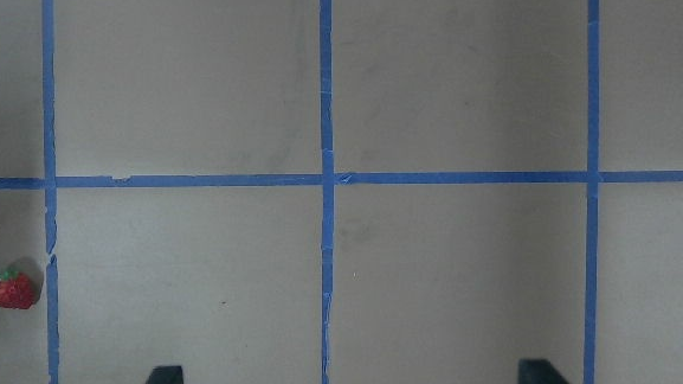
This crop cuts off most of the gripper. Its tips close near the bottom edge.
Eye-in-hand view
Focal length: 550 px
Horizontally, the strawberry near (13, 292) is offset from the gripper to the left.
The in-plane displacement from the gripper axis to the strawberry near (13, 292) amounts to 26 cm to the left and 7 cm down.
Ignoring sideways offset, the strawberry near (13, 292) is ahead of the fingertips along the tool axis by 30 cm.
